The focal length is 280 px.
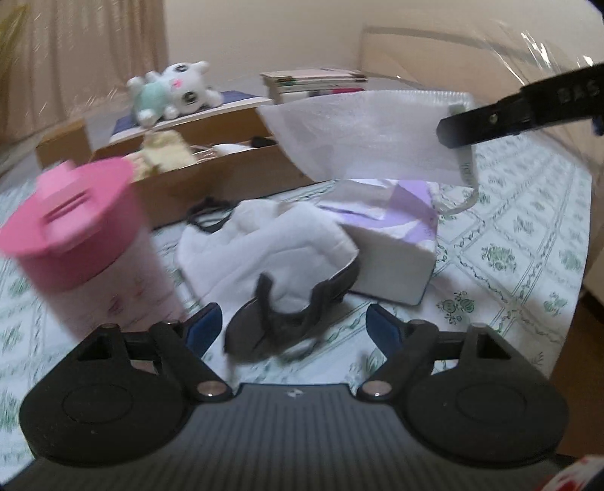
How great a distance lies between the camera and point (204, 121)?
0.446 metres

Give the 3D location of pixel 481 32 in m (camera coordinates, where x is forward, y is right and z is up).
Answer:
(0.852, 0.907, 1.003)

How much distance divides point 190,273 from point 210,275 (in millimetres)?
25

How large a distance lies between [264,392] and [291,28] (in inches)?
66.86

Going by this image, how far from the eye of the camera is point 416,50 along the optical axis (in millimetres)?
1222

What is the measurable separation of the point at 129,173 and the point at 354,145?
142 mm

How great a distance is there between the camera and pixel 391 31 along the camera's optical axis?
4.250ft

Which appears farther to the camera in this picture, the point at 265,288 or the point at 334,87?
the point at 334,87

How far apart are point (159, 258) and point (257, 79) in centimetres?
136.7

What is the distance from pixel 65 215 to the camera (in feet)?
0.273

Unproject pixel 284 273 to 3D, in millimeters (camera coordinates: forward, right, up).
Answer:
(183, -6, -22)

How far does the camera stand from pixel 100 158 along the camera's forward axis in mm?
382

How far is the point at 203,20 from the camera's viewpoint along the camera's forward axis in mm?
1010

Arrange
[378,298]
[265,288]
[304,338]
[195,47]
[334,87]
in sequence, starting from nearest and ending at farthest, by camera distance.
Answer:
[265,288] < [304,338] < [378,298] < [334,87] < [195,47]

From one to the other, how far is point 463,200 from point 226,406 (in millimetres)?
384

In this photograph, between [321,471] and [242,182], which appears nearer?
[321,471]

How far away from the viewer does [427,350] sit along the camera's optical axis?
76mm

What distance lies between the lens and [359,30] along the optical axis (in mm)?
1437

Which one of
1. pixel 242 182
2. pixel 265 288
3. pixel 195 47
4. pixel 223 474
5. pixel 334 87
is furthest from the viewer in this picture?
pixel 195 47

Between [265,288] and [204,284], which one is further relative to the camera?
[204,284]

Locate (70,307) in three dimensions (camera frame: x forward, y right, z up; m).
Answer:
(0.102, -0.108, -0.033)

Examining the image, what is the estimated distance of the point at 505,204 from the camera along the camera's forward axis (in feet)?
1.071

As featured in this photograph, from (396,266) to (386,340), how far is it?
86mm
